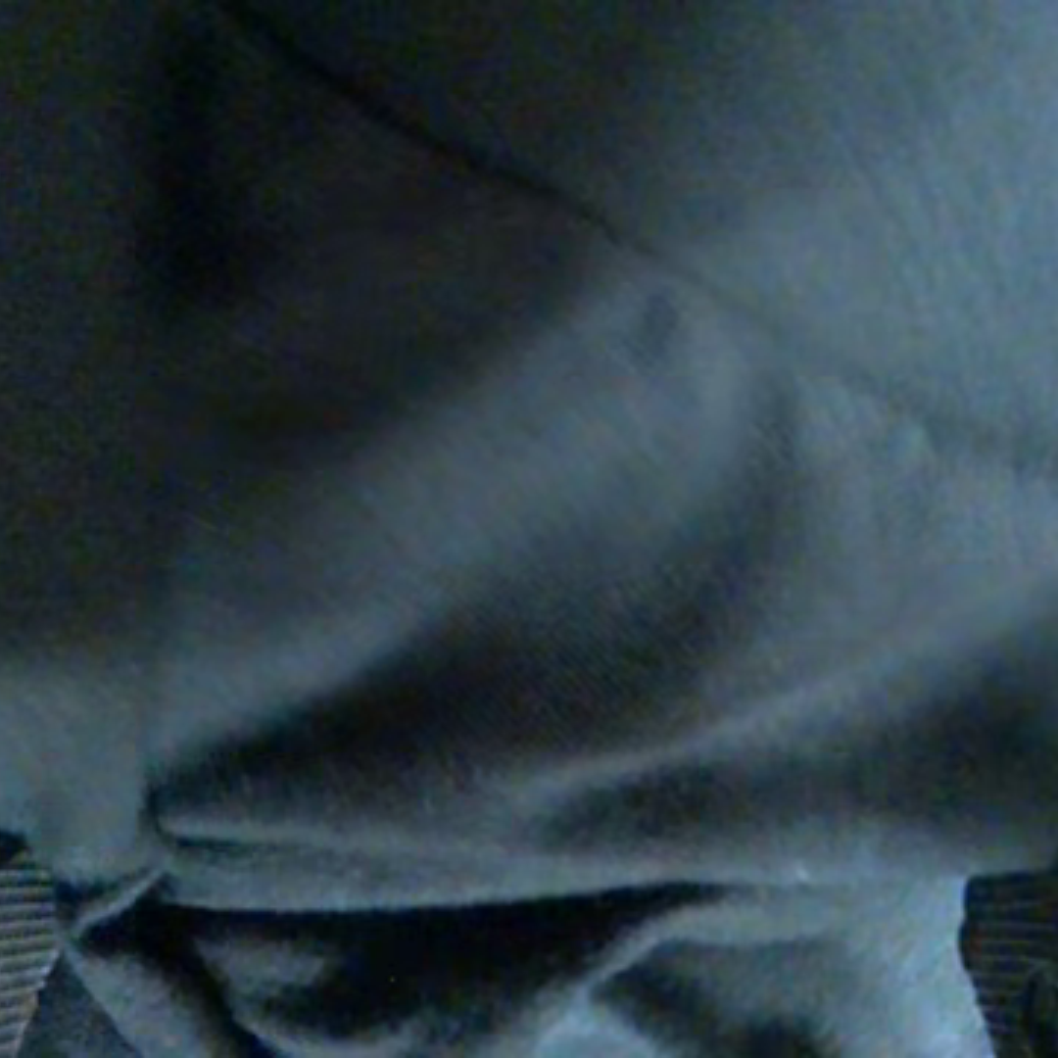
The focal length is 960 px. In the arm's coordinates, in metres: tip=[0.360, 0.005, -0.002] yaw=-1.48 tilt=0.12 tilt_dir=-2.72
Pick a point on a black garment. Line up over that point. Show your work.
Black garment: pixel (580, 489)
Going straight down, the gripper lands at: (507, 869)
Offset right in the picture ≈ 0.006 m
Offset up in the picture ≈ 0.040 m
Picture right, in the arm's axes = (cos(yaw), sin(yaw)) = (cos(-1.48), sin(-1.48)) = (0.091, -0.996)
Picture up, in the arm's axes = (-sin(yaw), cos(yaw)) = (0.996, 0.091)
Move = offset right * picture right + offset up * picture up = 0.006 * (0.091, -0.996) + 0.040 * (0.996, 0.091) = (0.040, -0.002) m
Goal = tip + move = (0.360, 0.005) + (0.040, -0.002) = (0.400, 0.003) m
Length of the move = sqrt(0.040^2 + (-0.002)^2) = 0.040 m
Lined up already (within 0.02 m)? 0.040 >= 0.02, so no
